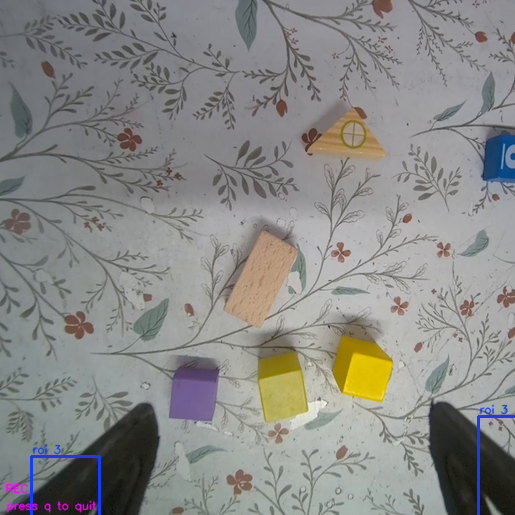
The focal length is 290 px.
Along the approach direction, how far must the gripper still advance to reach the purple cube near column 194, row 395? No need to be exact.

~8 centimeters

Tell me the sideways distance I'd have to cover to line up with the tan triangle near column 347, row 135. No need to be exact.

right by 4 centimeters

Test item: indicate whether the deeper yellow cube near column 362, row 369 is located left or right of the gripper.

right

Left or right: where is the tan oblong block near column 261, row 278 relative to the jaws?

left

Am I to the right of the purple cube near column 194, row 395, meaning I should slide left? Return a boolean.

true

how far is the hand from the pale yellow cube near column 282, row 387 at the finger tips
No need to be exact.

~11 centimeters

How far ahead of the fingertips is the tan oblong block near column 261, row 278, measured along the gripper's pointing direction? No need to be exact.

~11 centimeters

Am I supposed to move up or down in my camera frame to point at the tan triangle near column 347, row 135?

up

